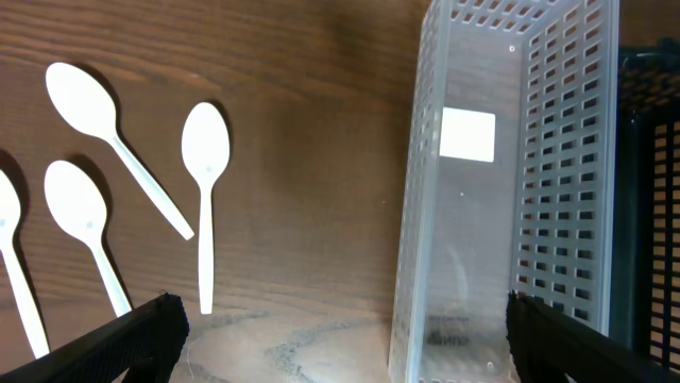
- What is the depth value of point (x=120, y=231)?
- Maybe 275 mm.
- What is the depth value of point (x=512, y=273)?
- Maybe 306 mm.
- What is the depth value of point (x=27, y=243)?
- Maybe 265 mm.
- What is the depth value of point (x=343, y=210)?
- Maybe 298 mm.
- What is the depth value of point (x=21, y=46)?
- Maybe 277 mm.
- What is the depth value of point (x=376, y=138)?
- Maybe 307 mm.
